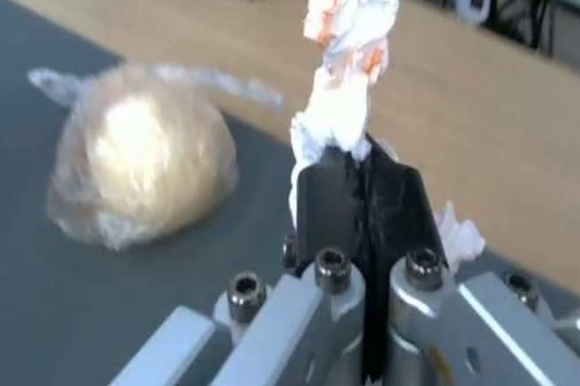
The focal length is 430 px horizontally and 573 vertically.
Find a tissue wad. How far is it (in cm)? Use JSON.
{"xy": [145, 161], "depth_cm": 23.7}
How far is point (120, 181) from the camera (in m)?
0.235
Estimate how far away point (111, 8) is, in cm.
39.2
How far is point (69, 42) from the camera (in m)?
0.352
